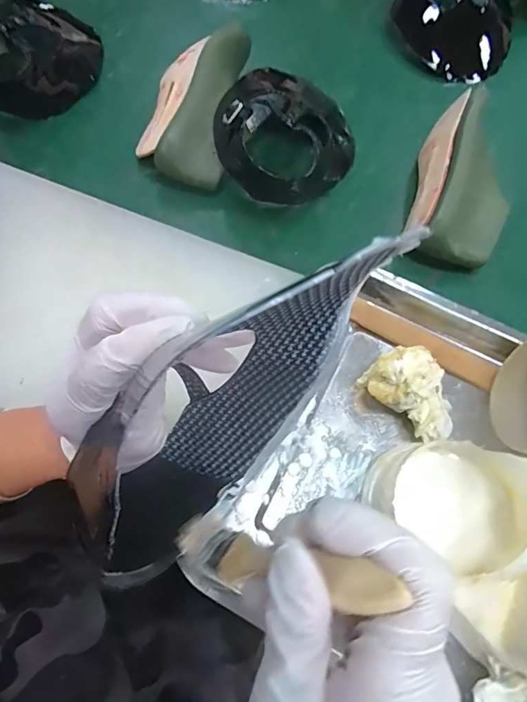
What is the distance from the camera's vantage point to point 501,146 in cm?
54.2

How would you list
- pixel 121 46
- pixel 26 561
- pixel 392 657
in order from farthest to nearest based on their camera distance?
pixel 121 46
pixel 26 561
pixel 392 657

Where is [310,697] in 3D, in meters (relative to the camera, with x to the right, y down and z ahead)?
(0.014, 0.109, 0.139)

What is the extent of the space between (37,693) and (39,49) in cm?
64.7

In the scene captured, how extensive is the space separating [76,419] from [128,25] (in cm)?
60.6

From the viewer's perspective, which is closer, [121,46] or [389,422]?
[389,422]

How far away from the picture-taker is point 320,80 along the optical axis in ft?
1.920

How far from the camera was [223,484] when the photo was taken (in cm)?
26.4

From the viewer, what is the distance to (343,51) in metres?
0.603

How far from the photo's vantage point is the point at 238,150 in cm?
46.2

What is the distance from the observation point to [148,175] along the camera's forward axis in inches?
20.42

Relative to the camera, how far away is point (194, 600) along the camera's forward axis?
411 mm

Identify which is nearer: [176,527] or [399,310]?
[176,527]

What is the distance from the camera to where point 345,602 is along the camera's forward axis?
144 mm

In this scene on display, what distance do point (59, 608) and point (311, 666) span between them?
290mm

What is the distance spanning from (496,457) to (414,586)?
18.6cm

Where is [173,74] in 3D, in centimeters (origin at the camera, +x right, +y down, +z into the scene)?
(-11.0, -33.4, 53.6)

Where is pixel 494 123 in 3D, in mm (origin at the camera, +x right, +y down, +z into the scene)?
(280, -276, 551)

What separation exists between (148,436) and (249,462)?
0.242 feet

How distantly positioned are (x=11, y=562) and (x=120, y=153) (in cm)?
43.8

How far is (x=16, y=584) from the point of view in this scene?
0.345 m

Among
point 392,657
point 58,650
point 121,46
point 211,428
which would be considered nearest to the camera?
point 392,657

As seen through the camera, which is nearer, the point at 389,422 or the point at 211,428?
the point at 211,428
